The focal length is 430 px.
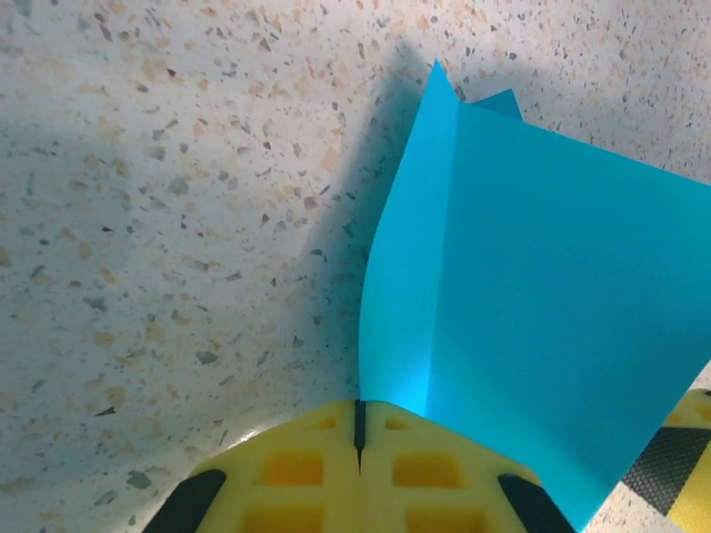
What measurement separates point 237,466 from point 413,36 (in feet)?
0.352

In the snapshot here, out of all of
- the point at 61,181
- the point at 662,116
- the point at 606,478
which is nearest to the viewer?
the point at 61,181

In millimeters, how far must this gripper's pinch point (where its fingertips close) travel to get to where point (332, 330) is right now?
24

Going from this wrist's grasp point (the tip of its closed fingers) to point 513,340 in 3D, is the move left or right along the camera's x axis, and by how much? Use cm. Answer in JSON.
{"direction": "right", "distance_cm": 3.6}

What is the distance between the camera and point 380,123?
0.109 m

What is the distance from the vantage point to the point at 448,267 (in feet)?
0.353

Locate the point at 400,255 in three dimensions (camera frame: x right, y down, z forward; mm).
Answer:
(11, -2, 102)

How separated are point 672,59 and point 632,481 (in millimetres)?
192

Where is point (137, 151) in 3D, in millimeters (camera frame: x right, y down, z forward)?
(-40, -21, 78)

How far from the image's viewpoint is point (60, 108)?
0.071 m

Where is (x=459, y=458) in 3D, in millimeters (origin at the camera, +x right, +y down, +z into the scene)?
(17, 31, 68)

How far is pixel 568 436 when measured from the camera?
0.098 meters

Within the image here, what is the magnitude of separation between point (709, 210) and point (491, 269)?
42 mm

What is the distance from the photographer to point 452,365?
10.9cm

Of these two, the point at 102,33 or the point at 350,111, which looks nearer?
the point at 102,33

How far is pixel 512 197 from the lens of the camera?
0.099 metres

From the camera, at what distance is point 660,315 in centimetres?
8.7

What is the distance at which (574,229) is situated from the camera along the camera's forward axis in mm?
93

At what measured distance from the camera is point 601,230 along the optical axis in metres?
0.090

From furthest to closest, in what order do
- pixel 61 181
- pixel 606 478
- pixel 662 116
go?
1. pixel 662 116
2. pixel 606 478
3. pixel 61 181

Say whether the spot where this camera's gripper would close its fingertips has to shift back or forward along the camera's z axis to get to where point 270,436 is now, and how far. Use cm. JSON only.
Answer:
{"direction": "back", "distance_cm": 1.9}

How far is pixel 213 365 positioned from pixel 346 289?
0.036 m

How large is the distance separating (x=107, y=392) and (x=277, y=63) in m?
0.074

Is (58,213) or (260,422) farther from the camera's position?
(260,422)

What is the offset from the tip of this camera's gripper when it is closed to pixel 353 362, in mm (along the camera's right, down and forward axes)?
(-2, -9, 20)

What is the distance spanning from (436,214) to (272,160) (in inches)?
1.59
